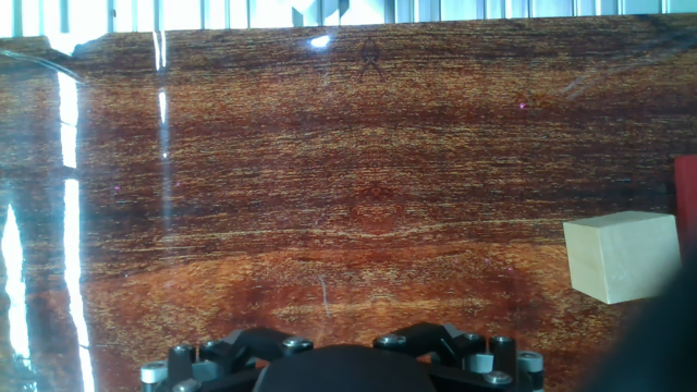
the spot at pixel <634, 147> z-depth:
429 millimeters
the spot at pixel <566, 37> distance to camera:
428 millimeters
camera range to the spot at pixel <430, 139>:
425 millimeters
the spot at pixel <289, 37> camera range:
423 millimeters
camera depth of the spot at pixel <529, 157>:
427 millimeters
